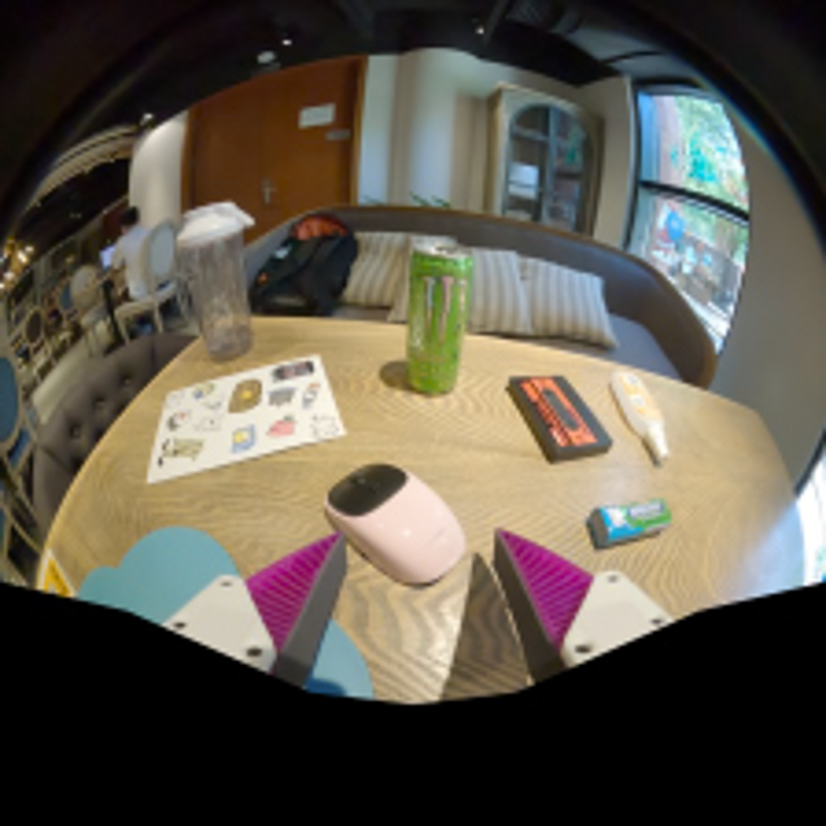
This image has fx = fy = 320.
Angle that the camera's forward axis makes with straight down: 49°
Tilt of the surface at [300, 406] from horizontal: 1°
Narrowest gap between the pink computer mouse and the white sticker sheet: 7 cm
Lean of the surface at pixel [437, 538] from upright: 63°
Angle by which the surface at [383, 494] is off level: 14°
